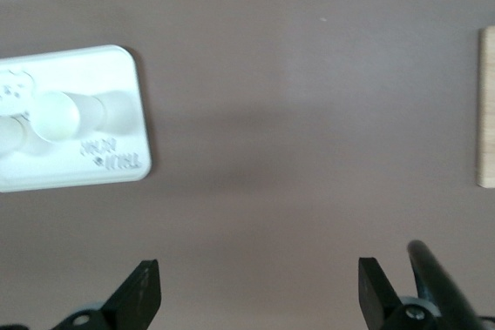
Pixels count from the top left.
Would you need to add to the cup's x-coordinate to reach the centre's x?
yes
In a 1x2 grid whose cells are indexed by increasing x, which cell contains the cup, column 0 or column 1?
column 0
